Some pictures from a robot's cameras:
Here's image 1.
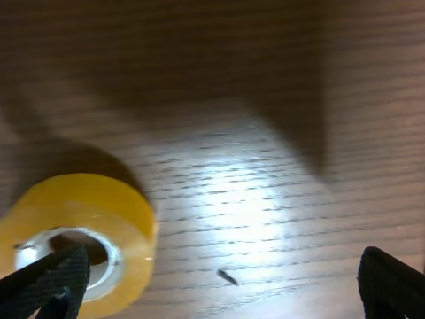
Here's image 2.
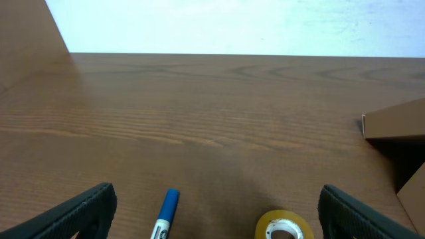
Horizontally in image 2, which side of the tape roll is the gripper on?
left
